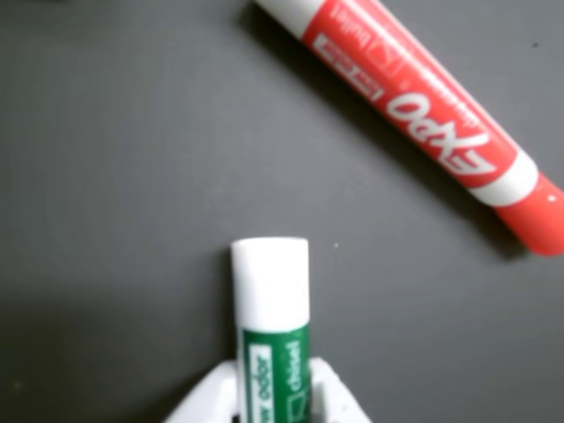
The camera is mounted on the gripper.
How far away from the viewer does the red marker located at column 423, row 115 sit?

8.9 cm

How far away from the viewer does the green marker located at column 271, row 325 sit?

7.7 cm

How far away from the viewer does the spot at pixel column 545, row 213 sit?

9.6 cm

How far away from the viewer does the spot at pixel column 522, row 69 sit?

11.2 cm

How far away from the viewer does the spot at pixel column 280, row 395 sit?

7.8 cm

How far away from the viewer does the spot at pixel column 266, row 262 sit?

7.7 cm

